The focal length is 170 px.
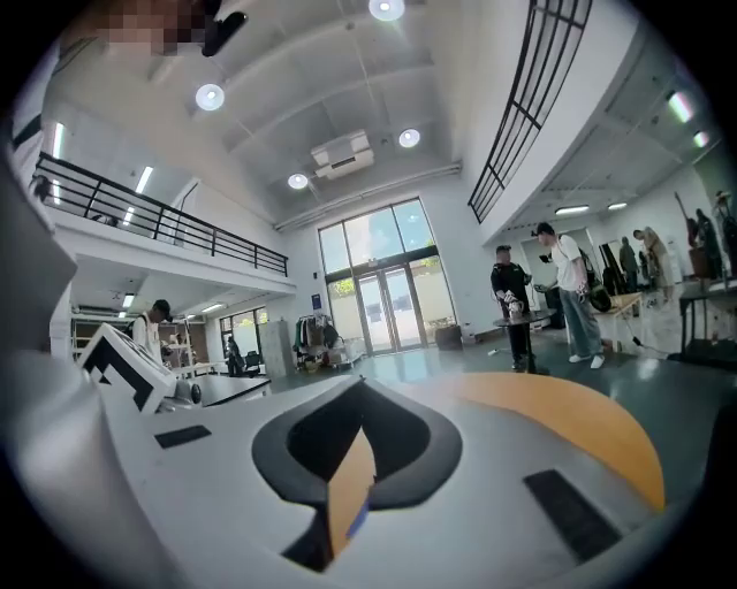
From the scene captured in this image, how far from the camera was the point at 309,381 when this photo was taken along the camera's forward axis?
3262 millimetres

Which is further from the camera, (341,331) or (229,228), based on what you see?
(341,331)

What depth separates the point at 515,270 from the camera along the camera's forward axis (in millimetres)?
1856

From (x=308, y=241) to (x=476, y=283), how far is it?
4698 mm

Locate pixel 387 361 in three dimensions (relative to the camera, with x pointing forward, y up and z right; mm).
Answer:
(3687, -1537, 501)

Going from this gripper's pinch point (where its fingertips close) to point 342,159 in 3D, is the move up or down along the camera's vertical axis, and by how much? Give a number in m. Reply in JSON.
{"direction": "up", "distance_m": 2.832}

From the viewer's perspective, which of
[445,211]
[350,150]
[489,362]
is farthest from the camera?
[445,211]

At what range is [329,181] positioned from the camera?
4502mm

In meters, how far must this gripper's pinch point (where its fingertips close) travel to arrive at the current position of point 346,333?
4.692

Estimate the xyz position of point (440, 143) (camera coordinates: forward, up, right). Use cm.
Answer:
(353.6, 396.4, 199.9)

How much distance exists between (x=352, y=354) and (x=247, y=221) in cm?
434.5

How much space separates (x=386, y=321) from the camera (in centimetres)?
440.7

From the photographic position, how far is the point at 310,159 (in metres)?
3.758

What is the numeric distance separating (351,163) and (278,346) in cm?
503.2

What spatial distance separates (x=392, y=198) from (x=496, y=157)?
274.9 cm

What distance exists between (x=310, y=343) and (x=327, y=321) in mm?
706

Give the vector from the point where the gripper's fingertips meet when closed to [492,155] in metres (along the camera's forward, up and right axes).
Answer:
(2.074, 2.483, 2.263)

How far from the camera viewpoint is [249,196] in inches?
146.62

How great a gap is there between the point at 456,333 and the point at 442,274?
146.6 cm

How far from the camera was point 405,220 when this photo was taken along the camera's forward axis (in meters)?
4.439

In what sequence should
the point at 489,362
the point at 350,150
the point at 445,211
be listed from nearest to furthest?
the point at 489,362
the point at 350,150
the point at 445,211

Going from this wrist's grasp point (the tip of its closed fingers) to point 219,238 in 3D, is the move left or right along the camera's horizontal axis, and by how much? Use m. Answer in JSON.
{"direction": "left", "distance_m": 2.953}

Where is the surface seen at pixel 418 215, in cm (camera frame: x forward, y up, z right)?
(434.2, 207.9, 144.5)

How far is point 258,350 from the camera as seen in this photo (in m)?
5.055

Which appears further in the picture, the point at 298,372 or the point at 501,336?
the point at 298,372

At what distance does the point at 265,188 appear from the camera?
13.658 ft

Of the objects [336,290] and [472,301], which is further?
[336,290]
